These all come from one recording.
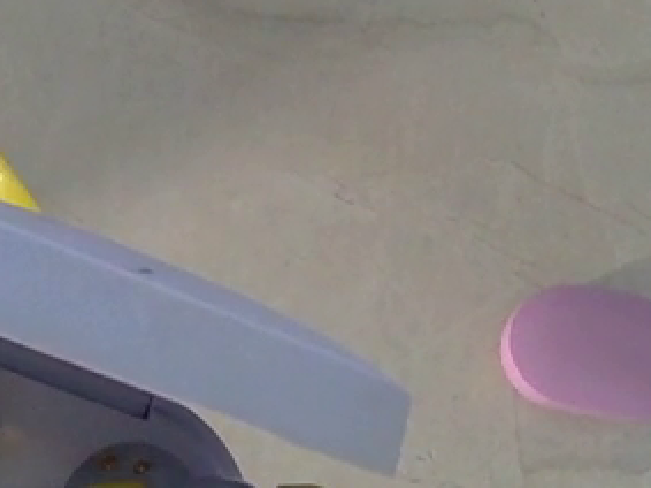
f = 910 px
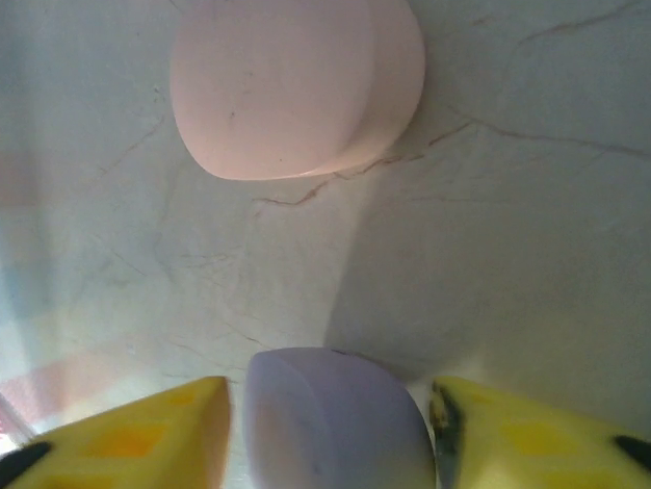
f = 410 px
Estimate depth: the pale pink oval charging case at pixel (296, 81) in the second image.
0.072 m
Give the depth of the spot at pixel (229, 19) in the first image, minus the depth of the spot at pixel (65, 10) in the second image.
0.192 m
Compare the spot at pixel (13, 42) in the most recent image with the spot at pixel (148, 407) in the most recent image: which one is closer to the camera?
The spot at pixel (148, 407) in the most recent image
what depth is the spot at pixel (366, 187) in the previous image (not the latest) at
0.348 m
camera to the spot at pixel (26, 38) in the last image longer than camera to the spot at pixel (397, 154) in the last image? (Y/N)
Y
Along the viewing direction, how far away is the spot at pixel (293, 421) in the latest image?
0.087 m
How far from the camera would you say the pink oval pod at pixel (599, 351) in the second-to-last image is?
0.306 m
